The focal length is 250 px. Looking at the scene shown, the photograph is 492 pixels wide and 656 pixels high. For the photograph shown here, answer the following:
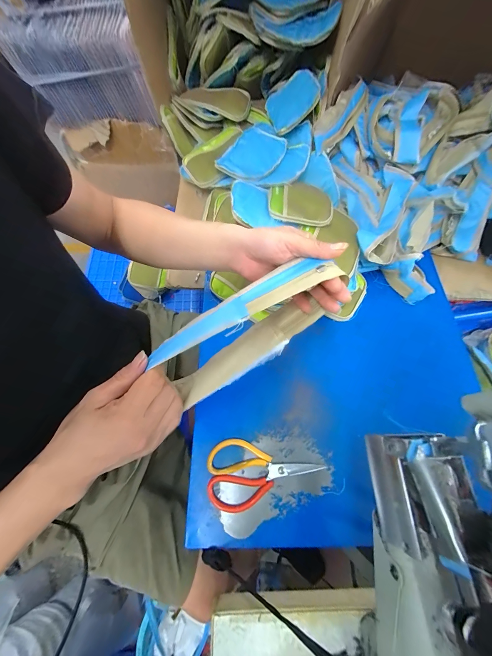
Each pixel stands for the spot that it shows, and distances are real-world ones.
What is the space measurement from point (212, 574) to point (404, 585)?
1.365ft

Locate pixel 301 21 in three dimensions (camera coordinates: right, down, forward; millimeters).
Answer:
(146, -802, 649)

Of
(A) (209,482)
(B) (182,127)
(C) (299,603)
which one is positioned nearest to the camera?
(C) (299,603)

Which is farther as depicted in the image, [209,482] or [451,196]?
[451,196]

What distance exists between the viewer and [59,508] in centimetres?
23.8

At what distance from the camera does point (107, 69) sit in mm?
703

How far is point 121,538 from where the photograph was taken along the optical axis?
0.409 metres

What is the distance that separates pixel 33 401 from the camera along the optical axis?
26.4cm

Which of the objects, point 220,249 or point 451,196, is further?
point 451,196

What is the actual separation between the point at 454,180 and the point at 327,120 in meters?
0.369

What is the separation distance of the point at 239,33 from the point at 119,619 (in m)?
1.677

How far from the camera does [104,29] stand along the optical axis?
667 millimetres

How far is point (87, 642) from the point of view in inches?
26.22

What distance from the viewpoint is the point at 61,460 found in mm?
231

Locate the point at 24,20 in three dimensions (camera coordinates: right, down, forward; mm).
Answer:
(-604, -836, 673)

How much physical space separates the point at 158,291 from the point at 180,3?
0.791 metres

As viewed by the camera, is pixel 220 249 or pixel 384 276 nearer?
pixel 220 249

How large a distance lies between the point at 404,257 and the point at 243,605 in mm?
640

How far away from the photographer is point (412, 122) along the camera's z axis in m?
0.591

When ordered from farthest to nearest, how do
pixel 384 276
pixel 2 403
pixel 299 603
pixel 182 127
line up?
pixel 182 127
pixel 384 276
pixel 299 603
pixel 2 403

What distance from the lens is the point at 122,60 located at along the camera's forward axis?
679 mm

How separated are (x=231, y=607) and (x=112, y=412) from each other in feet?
0.947

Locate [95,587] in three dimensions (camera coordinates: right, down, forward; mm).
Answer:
(-477, 823, 781)
